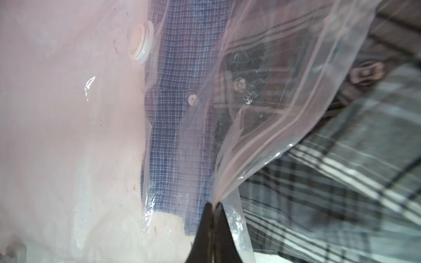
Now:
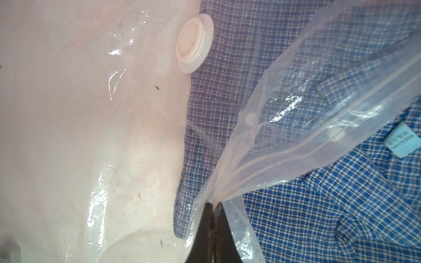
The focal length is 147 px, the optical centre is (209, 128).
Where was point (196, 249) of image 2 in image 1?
on the gripper
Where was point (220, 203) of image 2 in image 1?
on the gripper
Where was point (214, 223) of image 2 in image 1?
on the gripper
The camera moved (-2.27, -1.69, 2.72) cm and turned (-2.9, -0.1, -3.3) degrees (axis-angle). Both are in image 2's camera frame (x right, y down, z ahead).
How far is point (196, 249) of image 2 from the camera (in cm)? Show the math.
Match in image 1: it moves with the camera, so can't triangulate
Depth ~ 6.1 cm
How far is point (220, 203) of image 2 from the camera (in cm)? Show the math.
Match in image 1: it moves with the camera, so can't triangulate
Depth ~ 8.8 cm
